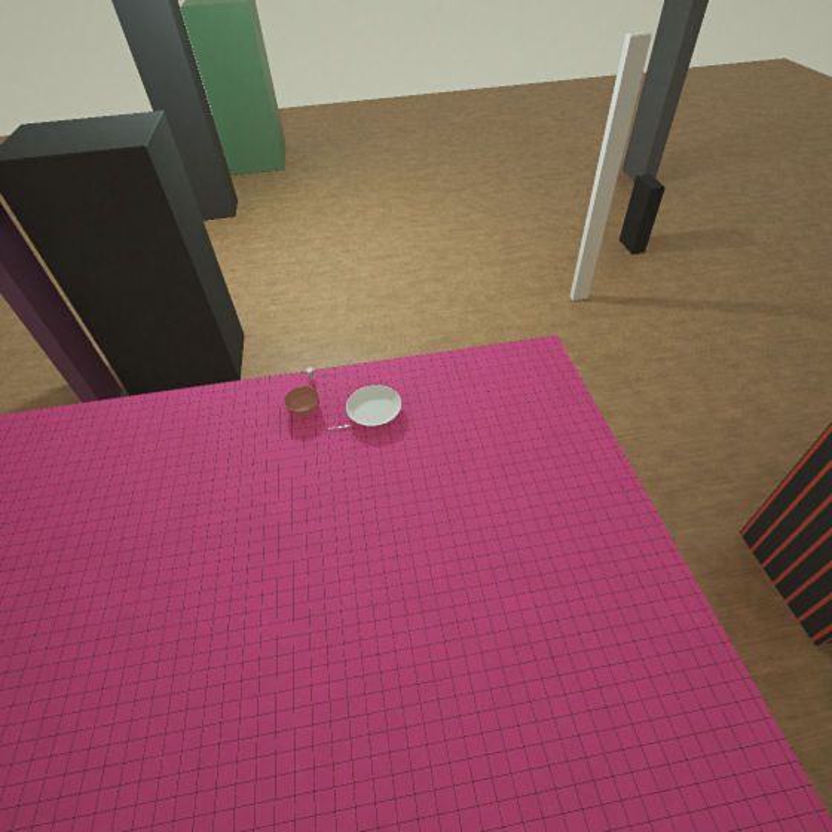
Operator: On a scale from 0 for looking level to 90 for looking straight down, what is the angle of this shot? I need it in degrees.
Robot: 48°.
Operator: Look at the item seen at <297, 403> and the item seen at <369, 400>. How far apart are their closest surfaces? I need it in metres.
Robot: 0.063 m.
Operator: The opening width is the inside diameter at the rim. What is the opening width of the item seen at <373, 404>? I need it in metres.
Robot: 0.122 m.
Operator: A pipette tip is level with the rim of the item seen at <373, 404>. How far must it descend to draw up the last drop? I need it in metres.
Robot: 0.015 m.
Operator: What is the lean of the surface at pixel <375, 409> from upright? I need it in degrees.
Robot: 90°.
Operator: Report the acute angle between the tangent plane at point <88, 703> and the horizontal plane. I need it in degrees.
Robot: 0°.
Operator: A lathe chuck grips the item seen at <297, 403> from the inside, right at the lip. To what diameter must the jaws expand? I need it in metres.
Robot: 0.078 m.
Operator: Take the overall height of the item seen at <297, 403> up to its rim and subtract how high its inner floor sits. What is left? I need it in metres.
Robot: 0.022 m.
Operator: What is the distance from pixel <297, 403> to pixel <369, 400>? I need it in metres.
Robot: 0.165 m.
